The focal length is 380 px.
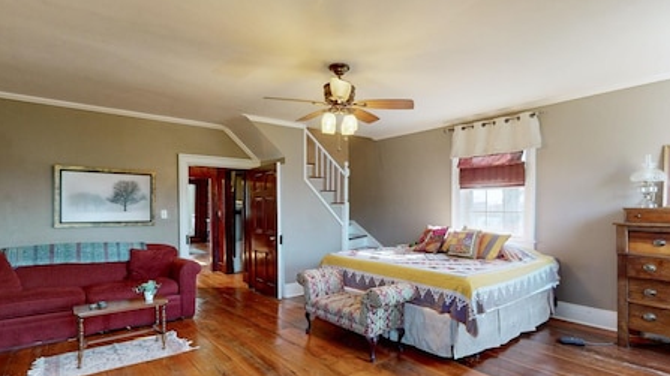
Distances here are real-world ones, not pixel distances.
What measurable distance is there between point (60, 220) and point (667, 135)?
22.2ft

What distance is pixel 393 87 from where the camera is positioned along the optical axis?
4.00 m

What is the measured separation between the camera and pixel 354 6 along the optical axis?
7.95ft

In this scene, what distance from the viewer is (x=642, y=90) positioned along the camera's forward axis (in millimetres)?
3730

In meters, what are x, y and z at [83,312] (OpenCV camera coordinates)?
(-2.19, 1.10, 3.37)

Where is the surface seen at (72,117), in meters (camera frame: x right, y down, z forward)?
(-3.25, -0.86, 4.95)

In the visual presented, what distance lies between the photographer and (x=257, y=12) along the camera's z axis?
2532mm

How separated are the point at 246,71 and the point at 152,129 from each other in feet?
8.38

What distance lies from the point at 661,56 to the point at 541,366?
284 centimetres

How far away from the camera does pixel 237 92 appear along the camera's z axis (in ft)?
14.0

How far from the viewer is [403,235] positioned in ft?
20.2

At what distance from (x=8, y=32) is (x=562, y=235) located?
18.0ft

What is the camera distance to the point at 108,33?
292cm

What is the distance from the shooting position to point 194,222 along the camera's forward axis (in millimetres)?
11993

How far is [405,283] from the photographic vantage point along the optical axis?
350 centimetres

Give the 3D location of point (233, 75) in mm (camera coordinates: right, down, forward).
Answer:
(-960, -1063, 3745)

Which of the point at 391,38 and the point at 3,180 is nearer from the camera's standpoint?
the point at 391,38

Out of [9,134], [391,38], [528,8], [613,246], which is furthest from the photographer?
[9,134]

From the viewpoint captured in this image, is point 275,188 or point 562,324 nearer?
point 562,324

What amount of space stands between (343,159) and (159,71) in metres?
3.57

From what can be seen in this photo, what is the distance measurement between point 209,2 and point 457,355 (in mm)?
3228

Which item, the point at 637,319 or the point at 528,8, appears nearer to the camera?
the point at 528,8

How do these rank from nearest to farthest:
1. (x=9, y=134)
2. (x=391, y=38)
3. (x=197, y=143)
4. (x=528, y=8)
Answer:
(x=528, y=8)
(x=391, y=38)
(x=9, y=134)
(x=197, y=143)
